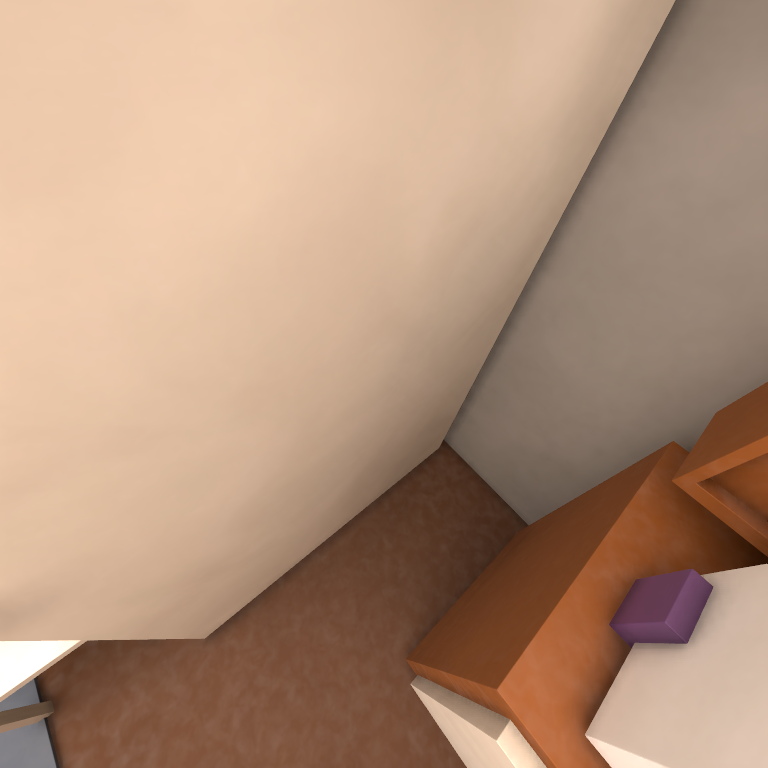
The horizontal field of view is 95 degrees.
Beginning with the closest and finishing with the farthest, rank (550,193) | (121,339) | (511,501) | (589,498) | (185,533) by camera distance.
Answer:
(121,339) < (185,533) < (550,193) < (589,498) < (511,501)

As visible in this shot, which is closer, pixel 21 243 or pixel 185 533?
pixel 21 243

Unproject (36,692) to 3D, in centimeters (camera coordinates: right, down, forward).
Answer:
(-104.4, 92.7, 105.0)

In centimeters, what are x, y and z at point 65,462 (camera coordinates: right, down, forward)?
(-31.5, 7.8, 34.6)

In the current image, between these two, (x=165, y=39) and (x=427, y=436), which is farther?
(x=427, y=436)

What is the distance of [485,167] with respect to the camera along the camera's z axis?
470mm

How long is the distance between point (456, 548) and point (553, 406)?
2.388 feet

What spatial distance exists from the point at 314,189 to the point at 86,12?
0.564ft

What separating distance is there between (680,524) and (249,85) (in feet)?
2.993

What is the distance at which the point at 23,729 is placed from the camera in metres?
1.004

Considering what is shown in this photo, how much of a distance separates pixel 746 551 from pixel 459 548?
36.84 inches

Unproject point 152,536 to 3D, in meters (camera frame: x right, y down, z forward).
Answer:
(-0.358, 0.236, 0.540)

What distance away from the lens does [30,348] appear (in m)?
0.259

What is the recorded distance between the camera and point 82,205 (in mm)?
224

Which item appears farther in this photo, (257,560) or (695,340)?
(257,560)

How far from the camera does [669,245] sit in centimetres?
68.1

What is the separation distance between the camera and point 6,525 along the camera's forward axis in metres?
0.350

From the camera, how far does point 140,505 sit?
1.540ft

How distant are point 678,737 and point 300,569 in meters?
1.199

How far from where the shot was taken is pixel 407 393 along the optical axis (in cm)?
86.9

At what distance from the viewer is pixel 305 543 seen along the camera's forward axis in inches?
47.74

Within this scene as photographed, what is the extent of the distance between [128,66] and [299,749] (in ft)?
5.052

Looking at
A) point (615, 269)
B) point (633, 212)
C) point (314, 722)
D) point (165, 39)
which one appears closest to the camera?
point (165, 39)
